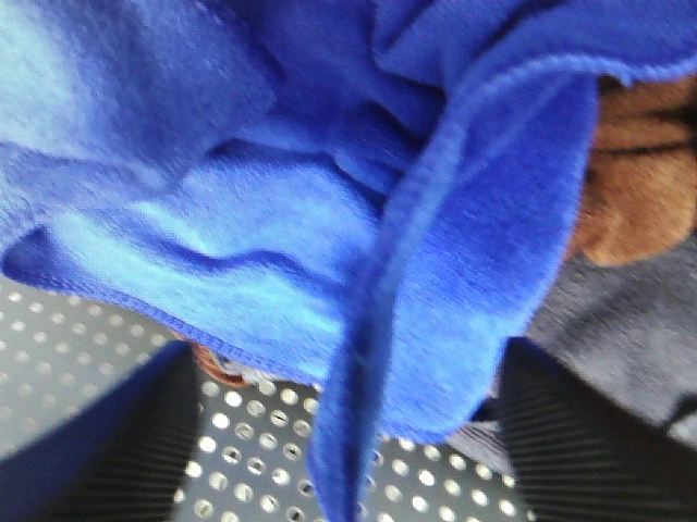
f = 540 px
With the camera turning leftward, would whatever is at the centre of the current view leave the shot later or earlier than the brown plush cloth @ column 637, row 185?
later
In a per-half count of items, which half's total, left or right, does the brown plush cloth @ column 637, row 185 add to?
right
